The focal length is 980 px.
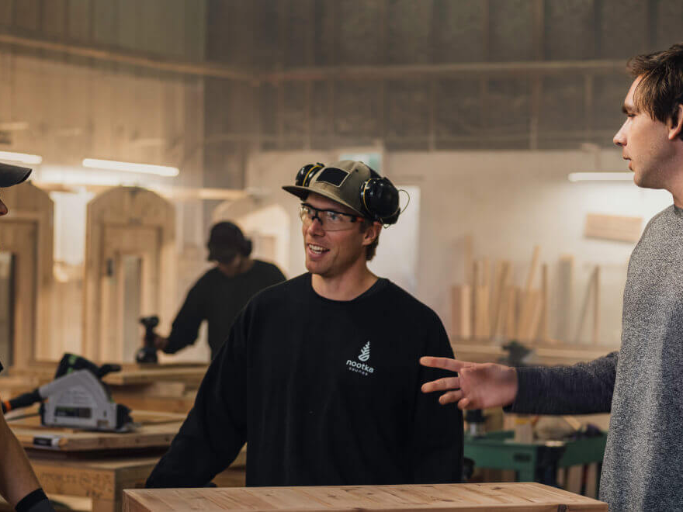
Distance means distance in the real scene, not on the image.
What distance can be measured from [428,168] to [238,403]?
25.0 feet

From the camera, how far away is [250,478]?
2629 mm

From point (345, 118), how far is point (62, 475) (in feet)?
24.3

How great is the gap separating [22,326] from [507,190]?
486 cm

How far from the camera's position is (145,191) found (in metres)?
9.67

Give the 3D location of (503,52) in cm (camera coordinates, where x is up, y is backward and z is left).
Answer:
(210, -1006, -167)

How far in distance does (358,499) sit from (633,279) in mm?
800

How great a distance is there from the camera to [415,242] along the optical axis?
10.1 metres

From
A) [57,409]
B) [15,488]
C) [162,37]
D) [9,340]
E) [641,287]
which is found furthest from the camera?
[162,37]

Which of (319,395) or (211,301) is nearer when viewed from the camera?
(319,395)

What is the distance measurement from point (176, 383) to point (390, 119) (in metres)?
5.81

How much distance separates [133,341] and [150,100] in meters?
2.52

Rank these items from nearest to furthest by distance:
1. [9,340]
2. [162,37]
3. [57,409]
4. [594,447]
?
[57,409]
[594,447]
[9,340]
[162,37]

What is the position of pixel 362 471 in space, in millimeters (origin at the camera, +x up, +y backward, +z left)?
(-564, -2555, -56)

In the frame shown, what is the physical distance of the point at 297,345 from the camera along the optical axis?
2651 millimetres

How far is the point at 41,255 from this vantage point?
29.4ft

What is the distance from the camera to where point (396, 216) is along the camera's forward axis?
291 centimetres

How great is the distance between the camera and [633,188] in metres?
9.46

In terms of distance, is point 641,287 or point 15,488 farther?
point 15,488

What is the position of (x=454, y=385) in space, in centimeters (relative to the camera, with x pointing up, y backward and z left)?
(-31, -232, -27)

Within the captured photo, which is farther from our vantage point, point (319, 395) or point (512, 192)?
point (512, 192)

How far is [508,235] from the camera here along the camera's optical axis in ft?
32.0

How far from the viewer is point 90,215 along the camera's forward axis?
925 cm
